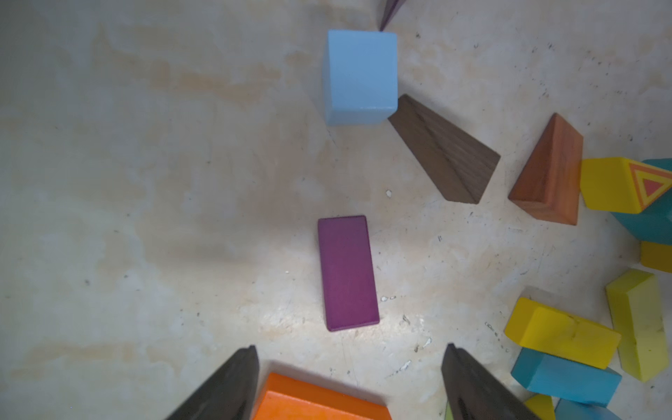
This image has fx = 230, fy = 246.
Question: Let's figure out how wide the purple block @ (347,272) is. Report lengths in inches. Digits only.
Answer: 1.2

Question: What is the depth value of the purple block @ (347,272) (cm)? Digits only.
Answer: 13.3

